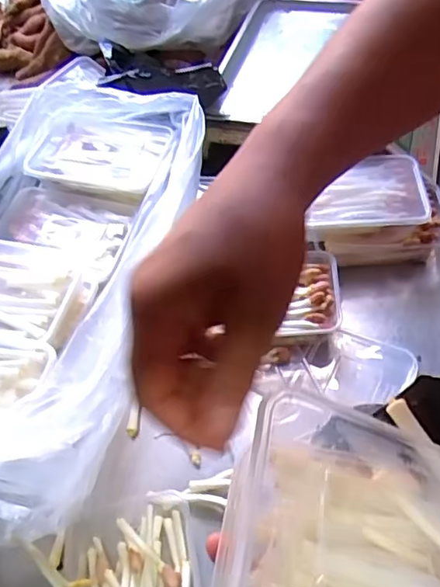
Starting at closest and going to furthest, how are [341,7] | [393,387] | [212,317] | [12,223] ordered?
[212,317]
[393,387]
[12,223]
[341,7]

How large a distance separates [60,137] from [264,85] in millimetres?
353

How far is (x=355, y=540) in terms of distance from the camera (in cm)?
25.7

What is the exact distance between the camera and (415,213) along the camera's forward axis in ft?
2.030

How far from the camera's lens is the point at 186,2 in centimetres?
80.1

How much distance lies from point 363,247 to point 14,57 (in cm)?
70.6

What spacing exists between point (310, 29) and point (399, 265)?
426mm

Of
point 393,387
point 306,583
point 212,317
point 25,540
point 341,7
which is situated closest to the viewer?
point 212,317

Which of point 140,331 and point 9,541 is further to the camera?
point 9,541

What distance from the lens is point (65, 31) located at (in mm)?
865

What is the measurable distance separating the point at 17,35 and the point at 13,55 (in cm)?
4.5

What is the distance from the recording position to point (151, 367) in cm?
22.1

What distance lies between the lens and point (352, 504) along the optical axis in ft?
0.874

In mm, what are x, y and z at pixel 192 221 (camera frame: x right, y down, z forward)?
(-11, -29, 221)

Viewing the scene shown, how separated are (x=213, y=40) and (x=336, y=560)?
2.688 feet

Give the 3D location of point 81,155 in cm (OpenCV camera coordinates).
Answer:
(-16.6, -16.6, 65.9)

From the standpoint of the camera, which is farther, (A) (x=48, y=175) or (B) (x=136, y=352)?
(A) (x=48, y=175)

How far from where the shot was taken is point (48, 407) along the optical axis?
438 mm

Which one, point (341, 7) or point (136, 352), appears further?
point (341, 7)

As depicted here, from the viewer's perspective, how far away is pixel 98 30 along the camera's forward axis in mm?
813

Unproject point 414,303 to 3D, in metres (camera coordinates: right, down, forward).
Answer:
(0.240, 0.013, 0.660)

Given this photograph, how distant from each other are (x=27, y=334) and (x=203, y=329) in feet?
1.159

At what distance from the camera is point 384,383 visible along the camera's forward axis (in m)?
0.601
